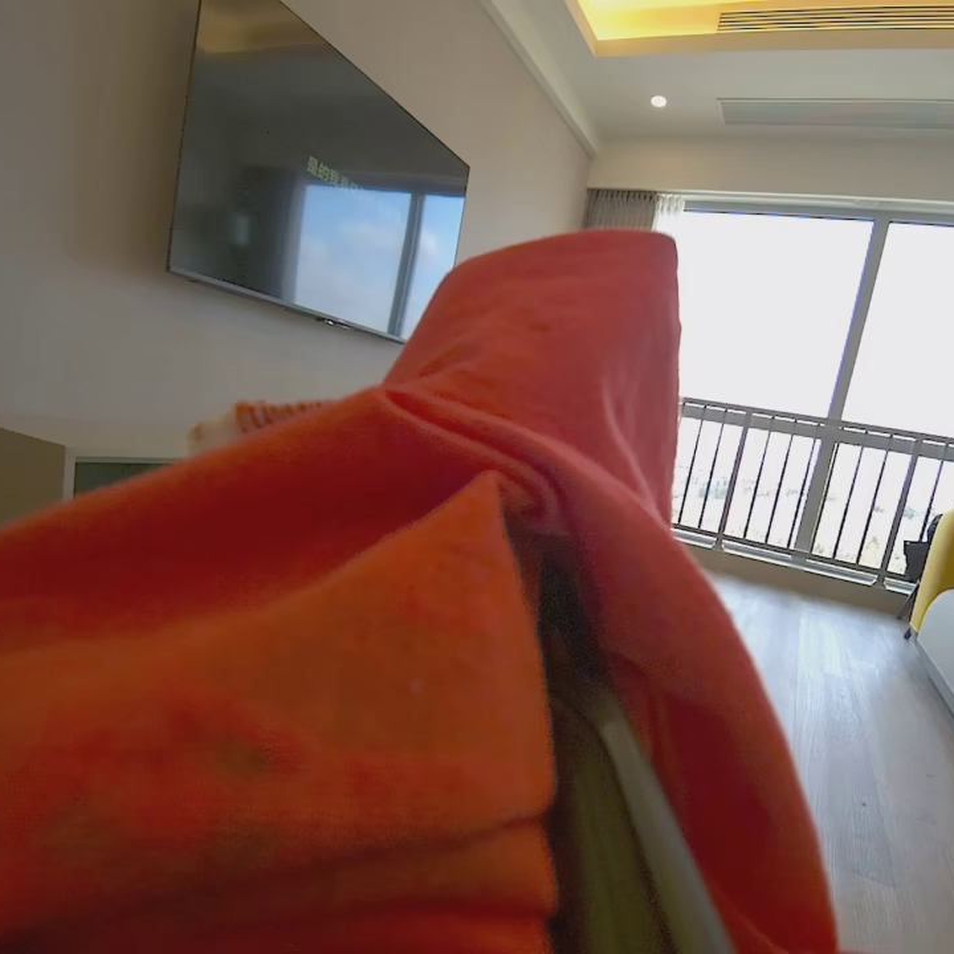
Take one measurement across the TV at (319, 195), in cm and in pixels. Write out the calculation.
Real size ≈ 69.9 cm
Edge pixels: (303, 312), (339, 52)
Size in the image = √((339 − 303)² + (312 − 52)²) = 262 px
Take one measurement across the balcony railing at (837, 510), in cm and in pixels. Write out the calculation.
Real size ≈ 75.7 cm
Edge pixels: (829, 567), (851, 423)
Size in the image = √((851 − 829)² + (567 − 423)²) = 146 px
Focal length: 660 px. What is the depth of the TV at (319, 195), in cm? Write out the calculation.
Distance = focal length × real size ÷ size in the image = 660 × 69.9 ÷ 262 = 176.1 cm
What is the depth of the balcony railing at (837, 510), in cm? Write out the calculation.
Distance = focal length × real size ÷ size in the image = 660 × 75.7 ÷ 146 = 342.2 cm
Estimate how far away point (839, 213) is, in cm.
336.0
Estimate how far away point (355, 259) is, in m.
1.967
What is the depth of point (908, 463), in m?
3.264
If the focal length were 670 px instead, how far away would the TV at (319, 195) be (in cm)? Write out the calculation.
Distance = focal length × real size ÷ size in the image = 670 × 69.9 ÷ 262 = 178.8 cm
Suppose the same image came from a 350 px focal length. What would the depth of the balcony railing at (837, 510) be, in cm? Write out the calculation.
Distance = focal length × real size ÷ size in the image = 350 × 75.7 ÷ 146 = 181.5 cm
